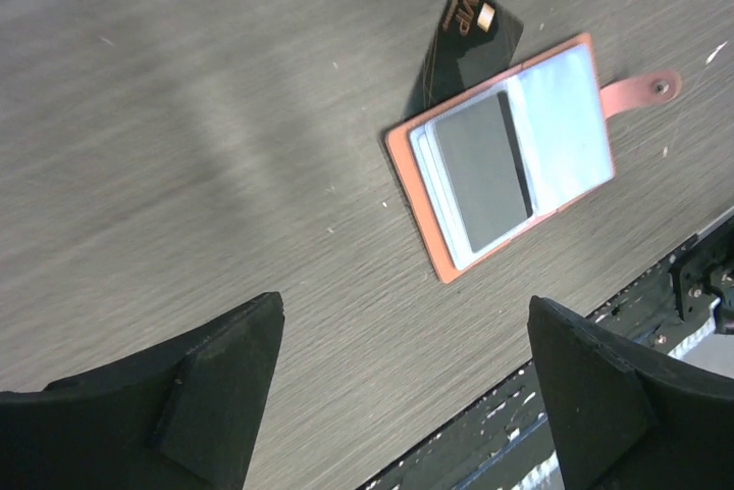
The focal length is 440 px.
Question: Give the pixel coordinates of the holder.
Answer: <566, 112>

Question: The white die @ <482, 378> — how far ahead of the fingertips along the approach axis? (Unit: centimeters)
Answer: I don't see a white die.

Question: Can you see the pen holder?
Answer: no

